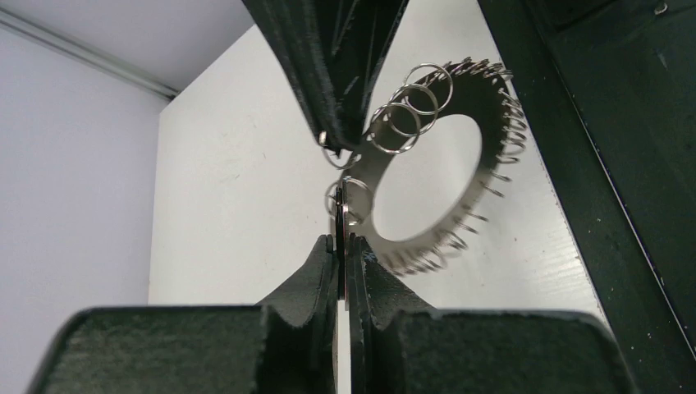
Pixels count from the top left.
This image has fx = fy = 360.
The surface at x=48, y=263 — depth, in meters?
Its depth is about 0.570 m.
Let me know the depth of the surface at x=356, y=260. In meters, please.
Maybe 0.109 m.
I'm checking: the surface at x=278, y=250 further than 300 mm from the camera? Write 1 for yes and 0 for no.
1
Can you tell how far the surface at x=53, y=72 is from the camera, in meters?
Looks like 0.668 m.
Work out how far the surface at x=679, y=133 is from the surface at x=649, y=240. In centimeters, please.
Roughly 8.1 cm.
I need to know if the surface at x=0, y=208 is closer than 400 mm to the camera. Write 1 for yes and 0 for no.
0
